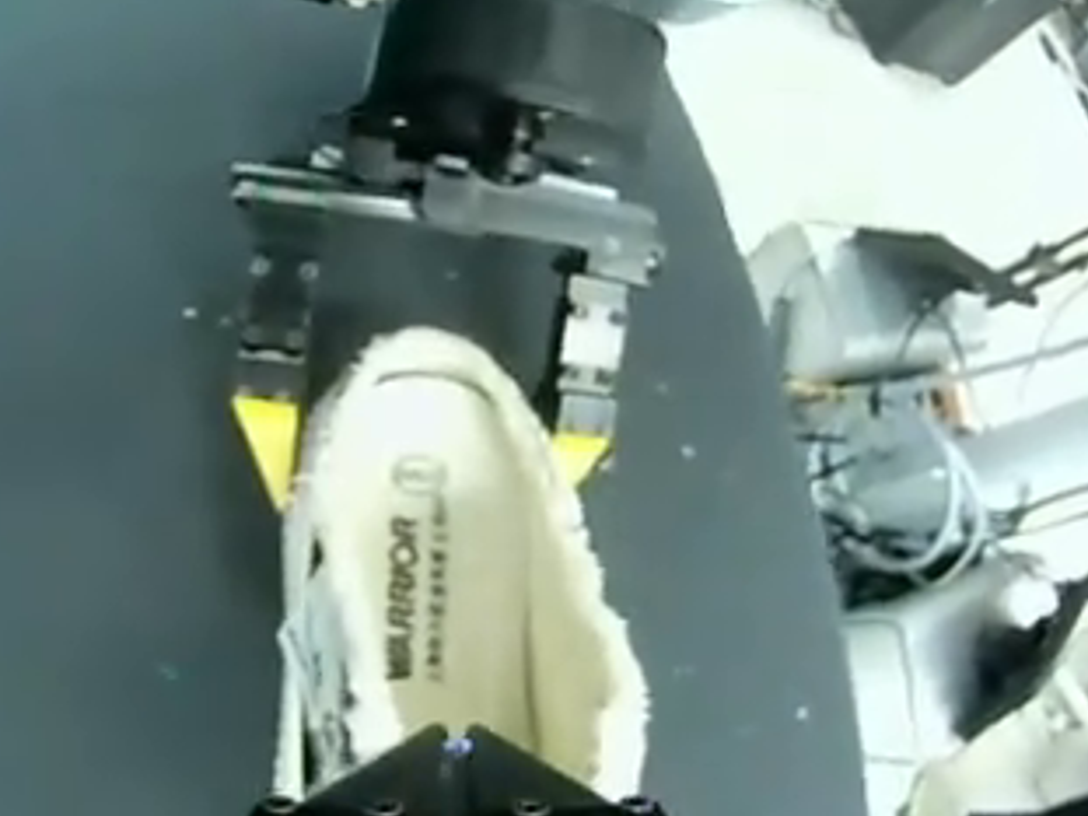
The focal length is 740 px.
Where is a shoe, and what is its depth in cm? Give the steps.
Pixel: (456, 576)
Opposite edges: (285, 562), (596, 562)
Size in pixels = 596 - 285 = 311 px
True size ≈ 8.6 cm
Depth = focal length * true size / size in pixels = 740 * 8.6 / 311 = 20.5 cm
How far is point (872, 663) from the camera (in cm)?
85.6
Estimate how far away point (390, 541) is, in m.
0.227
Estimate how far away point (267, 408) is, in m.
0.212
